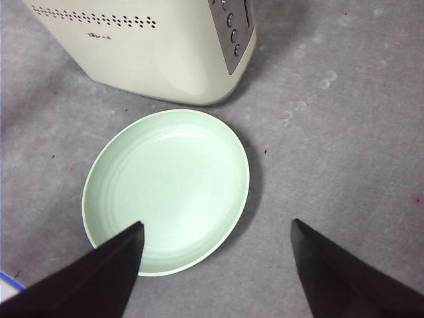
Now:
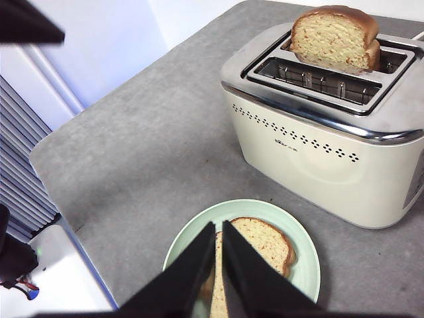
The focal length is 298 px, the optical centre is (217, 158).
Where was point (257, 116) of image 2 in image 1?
[57, 11]
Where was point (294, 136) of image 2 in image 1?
[97, 20]
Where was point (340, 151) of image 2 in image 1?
[137, 19]
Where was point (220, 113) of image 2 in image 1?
hidden
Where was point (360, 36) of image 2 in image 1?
out of view
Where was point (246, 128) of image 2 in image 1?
[62, 34]
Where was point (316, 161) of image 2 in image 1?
[130, 44]
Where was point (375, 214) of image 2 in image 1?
[206, 85]
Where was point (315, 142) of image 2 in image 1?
[114, 18]
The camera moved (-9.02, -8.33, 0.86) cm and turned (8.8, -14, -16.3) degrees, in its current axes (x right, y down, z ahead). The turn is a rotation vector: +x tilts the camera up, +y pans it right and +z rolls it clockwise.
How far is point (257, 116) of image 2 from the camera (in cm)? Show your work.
Same point in image 1: (57, 11)
Lens distortion: small
Without the rotation = (57, 11) rotated by (-8.8, 14, 16.3) degrees = (181, 49)
Parallax in x = 181 - 257 = -76 px
Pixels from centre = 181 - 217 = -36 px
Depth = (focal length · move right - pixels from centre · move ahead) / parallax = (298 · (-9.02) - (-36) · 0.86) / (-76) = (-2687.96 - (-30.96)) / (-76) = -2657 / (-76) = 35.0 cm
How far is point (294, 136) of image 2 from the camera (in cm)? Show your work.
Same point in image 1: (97, 20)
Lens distortion: small
Without the rotation = (97, 20) rotated by (-8.8, 14, 16.3) degrees = (211, 62)
Parallax in x = 211 - 294 = -83 px
Pixels from centre = 211 - 217 = -6 px
Depth = (focal length · move right - pixels from centre · move ahead) / parallax = (298 · (-9.02) - (-6) · 0.86) / (-83) = (-2687.96 - (-5.16)) / (-83) = -2682.8 / (-83) = 32.3 cm
